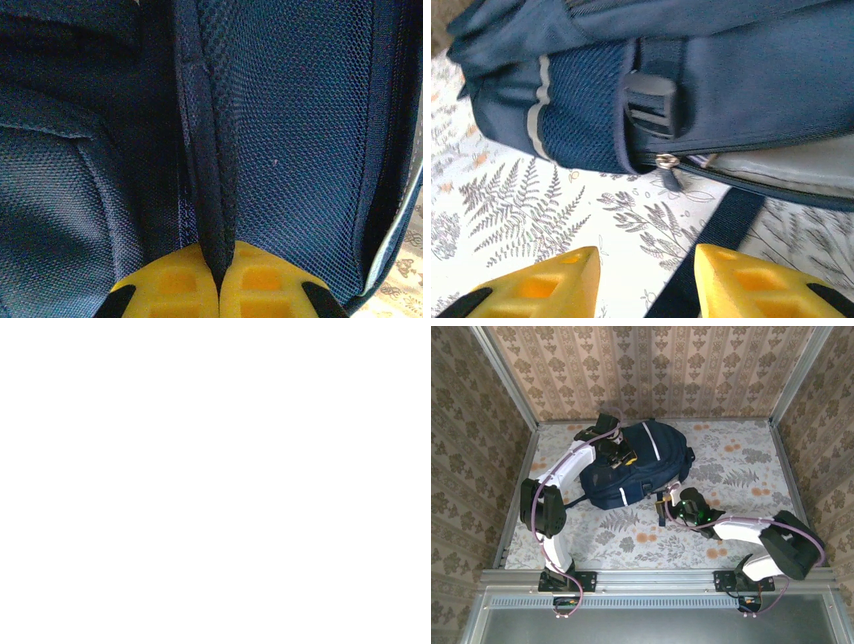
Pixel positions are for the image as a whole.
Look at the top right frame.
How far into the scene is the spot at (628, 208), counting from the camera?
I'd estimate 0.199 m.
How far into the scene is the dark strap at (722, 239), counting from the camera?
I'd estimate 0.162 m.
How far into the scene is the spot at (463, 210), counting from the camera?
I'd estimate 0.245 m.
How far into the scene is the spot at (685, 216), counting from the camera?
I'd estimate 0.184 m.
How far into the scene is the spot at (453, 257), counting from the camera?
I'd estimate 0.219 m.
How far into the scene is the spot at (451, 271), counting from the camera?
I'd estimate 0.212 m.
